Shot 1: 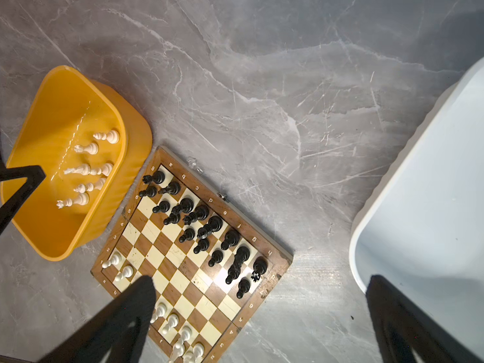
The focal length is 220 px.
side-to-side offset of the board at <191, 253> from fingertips left by 9.4 cm
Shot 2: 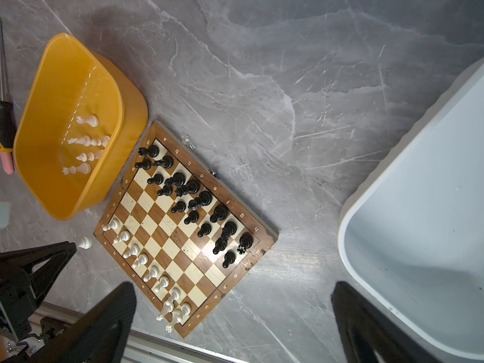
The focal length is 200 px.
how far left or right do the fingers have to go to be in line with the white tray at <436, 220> right by 22.2 cm
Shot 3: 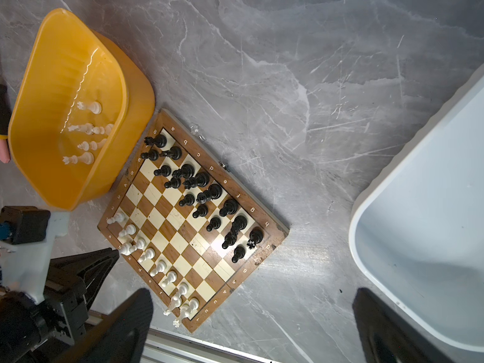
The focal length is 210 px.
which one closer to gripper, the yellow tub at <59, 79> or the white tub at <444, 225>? the white tub
